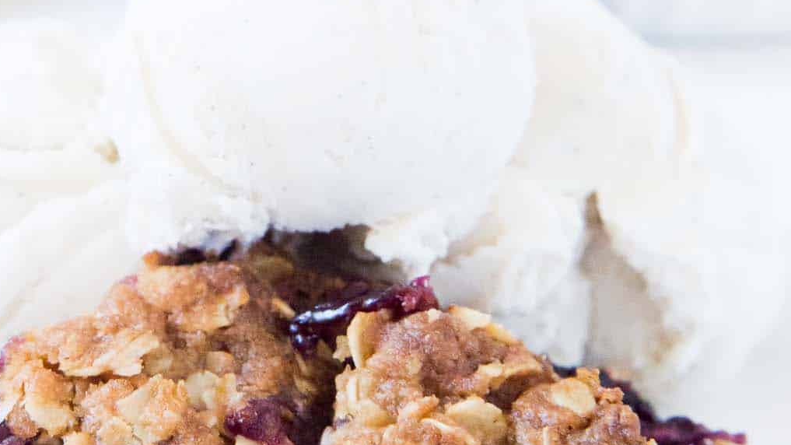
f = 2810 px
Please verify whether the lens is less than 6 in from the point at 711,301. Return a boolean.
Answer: False
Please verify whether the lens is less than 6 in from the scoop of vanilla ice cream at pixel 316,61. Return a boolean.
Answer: False
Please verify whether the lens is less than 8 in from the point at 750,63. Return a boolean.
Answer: False
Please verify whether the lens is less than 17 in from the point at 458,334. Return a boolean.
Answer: True
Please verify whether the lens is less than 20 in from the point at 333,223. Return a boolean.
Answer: True
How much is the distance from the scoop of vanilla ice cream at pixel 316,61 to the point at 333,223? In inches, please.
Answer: 1 in.
